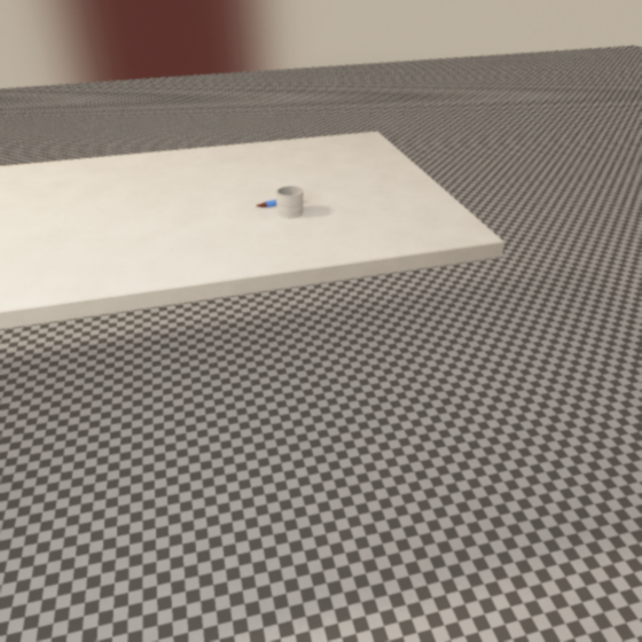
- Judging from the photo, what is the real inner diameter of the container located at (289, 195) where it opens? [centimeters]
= 4
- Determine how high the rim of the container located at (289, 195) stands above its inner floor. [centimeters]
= 4
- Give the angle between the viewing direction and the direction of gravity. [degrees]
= 55
